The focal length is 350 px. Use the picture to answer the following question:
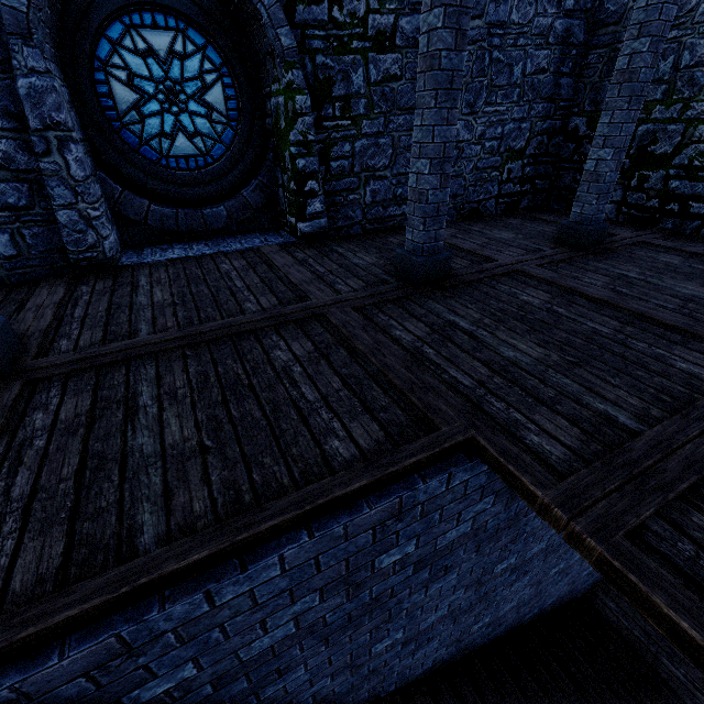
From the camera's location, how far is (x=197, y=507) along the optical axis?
6.35ft

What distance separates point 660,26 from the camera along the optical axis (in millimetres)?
4402

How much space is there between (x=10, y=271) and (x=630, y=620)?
1269cm

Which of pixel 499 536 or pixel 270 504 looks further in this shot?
pixel 499 536

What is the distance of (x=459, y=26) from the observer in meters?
3.32

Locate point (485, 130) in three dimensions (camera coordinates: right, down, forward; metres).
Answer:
(2.71, -4.49, 7.13)

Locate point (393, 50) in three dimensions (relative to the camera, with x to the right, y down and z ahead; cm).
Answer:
(66, -487, 567)

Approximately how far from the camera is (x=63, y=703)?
5.29 ft

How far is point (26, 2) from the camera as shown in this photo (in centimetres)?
376

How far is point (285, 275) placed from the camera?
16.3ft

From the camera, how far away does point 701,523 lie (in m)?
1.82

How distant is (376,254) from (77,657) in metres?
5.36

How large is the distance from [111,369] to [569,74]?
9815 mm

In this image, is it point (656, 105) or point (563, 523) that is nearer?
point (563, 523)

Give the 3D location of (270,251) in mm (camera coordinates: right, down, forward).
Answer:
(-1364, -1675, 5859)

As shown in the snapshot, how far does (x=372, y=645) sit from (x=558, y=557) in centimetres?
321

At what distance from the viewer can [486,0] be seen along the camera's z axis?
596 centimetres

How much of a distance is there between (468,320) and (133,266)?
4983mm

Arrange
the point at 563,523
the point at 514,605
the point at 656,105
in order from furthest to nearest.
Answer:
the point at 656,105, the point at 514,605, the point at 563,523

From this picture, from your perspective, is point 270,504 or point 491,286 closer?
point 270,504

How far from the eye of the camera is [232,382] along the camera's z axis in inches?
114

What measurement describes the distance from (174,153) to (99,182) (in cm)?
126

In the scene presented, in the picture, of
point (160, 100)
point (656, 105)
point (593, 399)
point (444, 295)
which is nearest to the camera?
point (593, 399)
